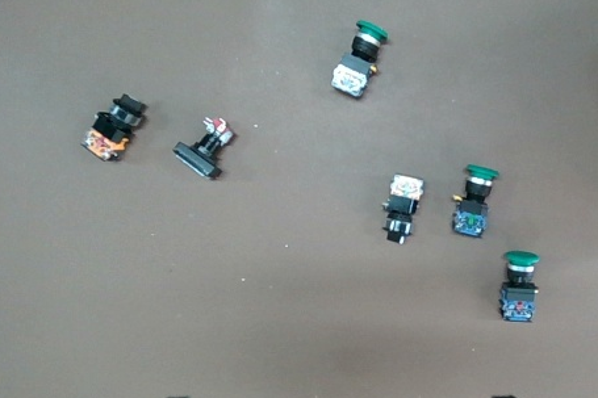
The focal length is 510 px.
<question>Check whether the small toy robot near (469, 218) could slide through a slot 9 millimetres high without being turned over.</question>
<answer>no</answer>
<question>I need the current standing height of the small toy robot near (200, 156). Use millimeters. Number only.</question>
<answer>27</answer>
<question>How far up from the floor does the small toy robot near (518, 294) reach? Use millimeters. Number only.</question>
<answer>25</answer>
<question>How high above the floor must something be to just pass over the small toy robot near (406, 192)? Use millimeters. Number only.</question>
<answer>19</answer>
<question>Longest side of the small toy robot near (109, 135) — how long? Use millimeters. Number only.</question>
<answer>78</answer>
